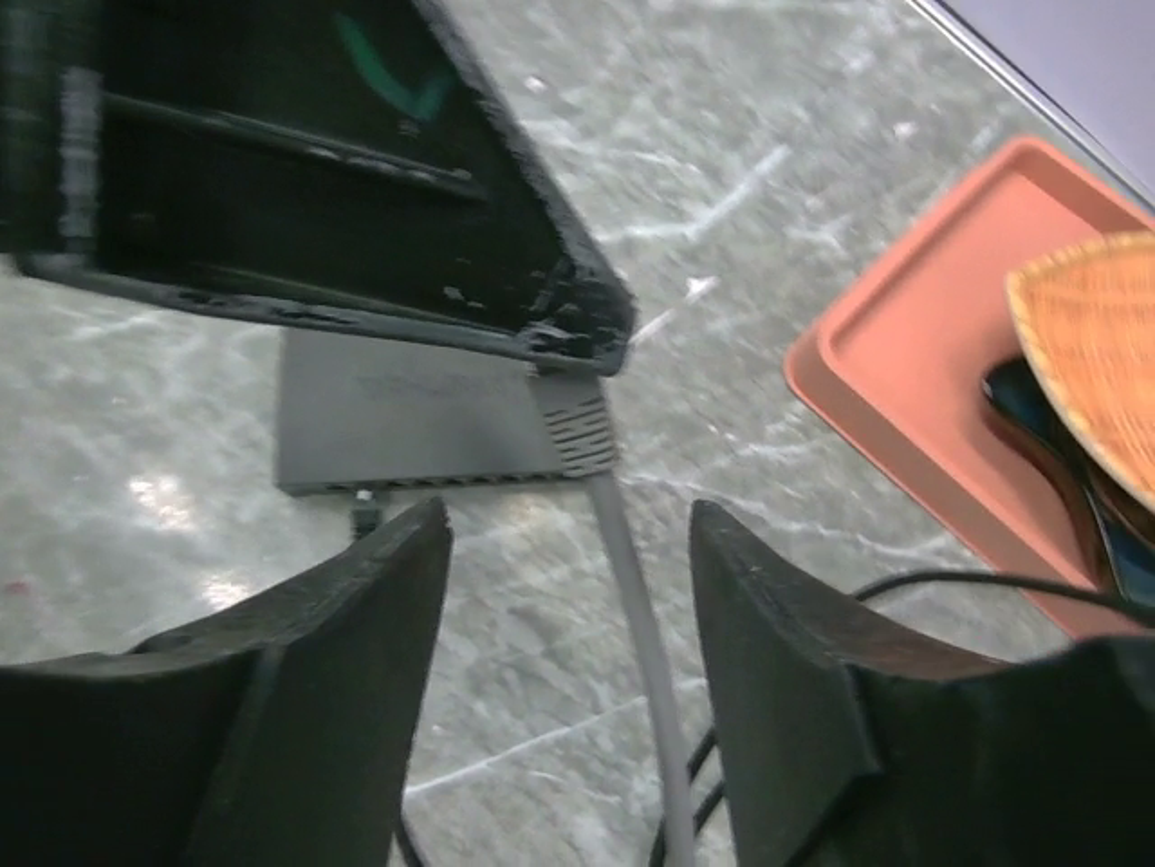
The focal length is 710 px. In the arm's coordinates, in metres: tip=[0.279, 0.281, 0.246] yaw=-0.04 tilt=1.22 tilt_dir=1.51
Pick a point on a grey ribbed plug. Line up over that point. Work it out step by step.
Grey ribbed plug: at (578, 425)
Going straight down, the gripper lands at: (551, 615)
Error right in the image ≈ 0.002 m
Error up in the image ≈ 0.011 m
Image right, in the arm's axes = (cos(yaw), sin(yaw)) = (cos(-0.04), sin(-0.04)) = (0.999, -0.040)
Image up, in the arm's axes = (-sin(yaw), cos(yaw)) = (0.040, 0.999)
Move = error right * image right + error up * image up = 0.002 * (0.999, -0.040) + 0.011 * (0.040, 0.999) = (0.002, 0.011) m
Goal = tip + move = (0.279, 0.281) + (0.002, 0.011) = (0.281, 0.292) m
Length of the move = sqrt(0.002^2 + 0.011^2) = 0.011 m
Already lined up (within 0.02 m)? 0.011 < 0.02, so yes
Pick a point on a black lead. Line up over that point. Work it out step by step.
Black lead: at (363, 512)
Going straight down, the gripper lands at: (551, 615)
Error right in the image ≈ -0.096 m
Error up in the image ≈ 0.047 m
Image right, in the arm's axes = (cos(yaw), sin(yaw)) = (cos(-0.04), sin(-0.04)) = (0.999, -0.040)
Image up, in the arm's axes = (-sin(yaw), cos(yaw)) = (0.040, 0.999)
Move = error right * image right + error up * image up = -0.096 * (0.999, -0.040) + 0.047 * (0.040, 0.999) = (-0.094, 0.051) m
Goal = tip + move = (0.279, 0.281) + (-0.094, 0.051) = (0.185, 0.332) m
Length of the move = sqrt((-0.094)^2 + 0.051^2) = 0.107 m
Already lined up (within 0.02 m)? 0.107 >= 0.02, so no
